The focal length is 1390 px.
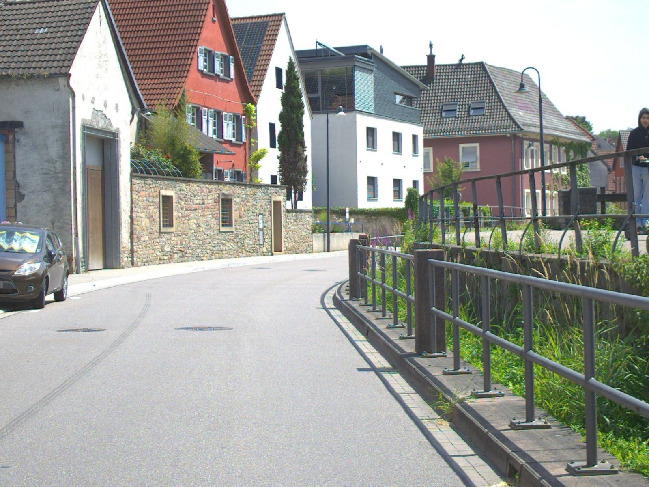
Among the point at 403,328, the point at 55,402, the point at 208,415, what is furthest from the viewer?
the point at 403,328

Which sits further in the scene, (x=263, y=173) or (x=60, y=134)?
(x=263, y=173)

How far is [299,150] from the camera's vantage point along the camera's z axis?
60.7 metres

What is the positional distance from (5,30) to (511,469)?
34353mm

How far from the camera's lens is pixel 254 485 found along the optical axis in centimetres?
814

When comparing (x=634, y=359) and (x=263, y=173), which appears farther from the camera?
(x=263, y=173)

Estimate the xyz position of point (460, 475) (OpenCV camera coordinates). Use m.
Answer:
(0.84, 1.42, 8.59)

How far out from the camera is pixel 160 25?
189ft

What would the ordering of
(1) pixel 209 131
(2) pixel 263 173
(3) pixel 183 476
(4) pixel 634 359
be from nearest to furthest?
(3) pixel 183 476, (4) pixel 634 359, (1) pixel 209 131, (2) pixel 263 173

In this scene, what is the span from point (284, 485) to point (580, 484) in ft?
5.65

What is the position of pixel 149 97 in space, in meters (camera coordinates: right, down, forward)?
(-6.48, -5.38, 51.39)

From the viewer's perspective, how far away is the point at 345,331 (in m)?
20.1

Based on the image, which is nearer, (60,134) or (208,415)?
(208,415)

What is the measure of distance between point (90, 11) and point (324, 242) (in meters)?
23.0

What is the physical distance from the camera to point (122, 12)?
49026 mm

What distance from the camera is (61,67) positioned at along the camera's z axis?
38.3 meters

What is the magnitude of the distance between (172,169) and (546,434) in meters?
41.1

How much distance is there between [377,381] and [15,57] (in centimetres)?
2764

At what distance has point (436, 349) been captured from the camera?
576 inches

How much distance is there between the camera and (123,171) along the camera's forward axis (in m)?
42.8

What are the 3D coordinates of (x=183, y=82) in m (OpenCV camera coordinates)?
(-5.60, -6.35, 55.21)

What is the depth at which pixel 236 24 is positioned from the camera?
59.6 m

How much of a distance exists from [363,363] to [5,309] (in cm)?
1025
